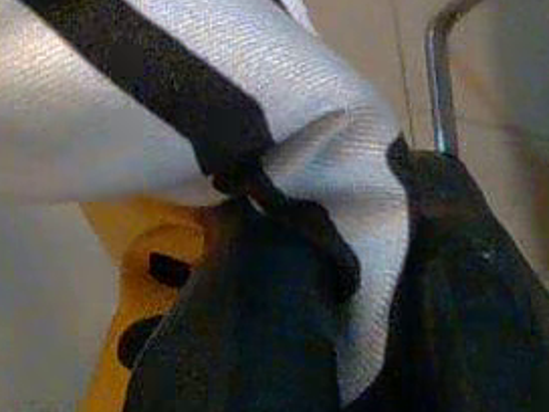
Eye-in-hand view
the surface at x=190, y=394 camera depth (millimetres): 65
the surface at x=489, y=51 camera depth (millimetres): 1102
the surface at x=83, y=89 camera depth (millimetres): 66
